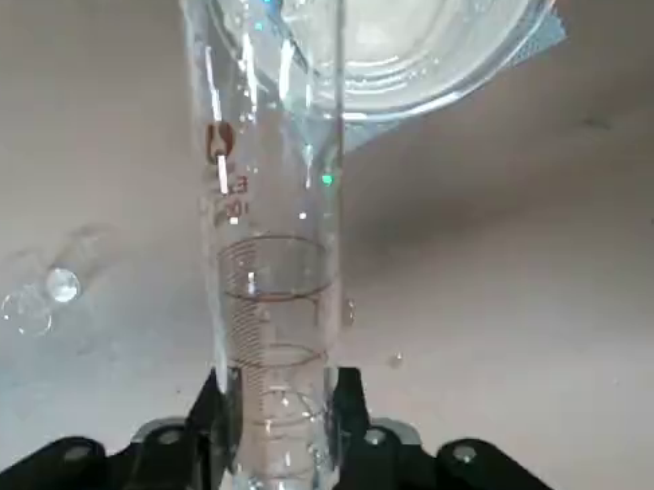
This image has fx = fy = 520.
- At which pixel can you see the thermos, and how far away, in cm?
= Thermos not found
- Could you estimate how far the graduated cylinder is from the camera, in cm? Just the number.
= 10.0
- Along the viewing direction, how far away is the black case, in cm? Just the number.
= Not in frame
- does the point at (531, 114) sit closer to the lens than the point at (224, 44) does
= Nope
